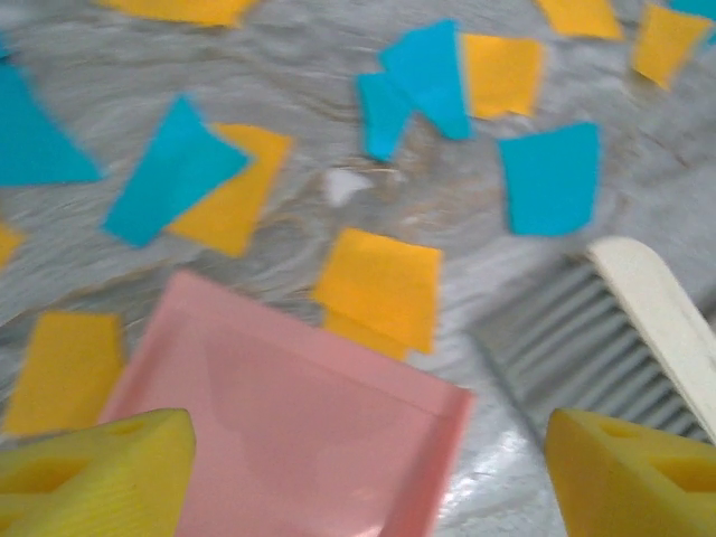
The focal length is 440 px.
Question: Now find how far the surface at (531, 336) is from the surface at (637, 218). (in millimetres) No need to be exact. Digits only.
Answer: 91

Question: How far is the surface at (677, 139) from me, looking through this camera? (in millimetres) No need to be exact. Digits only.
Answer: 246

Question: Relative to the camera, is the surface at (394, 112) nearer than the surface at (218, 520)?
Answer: No.

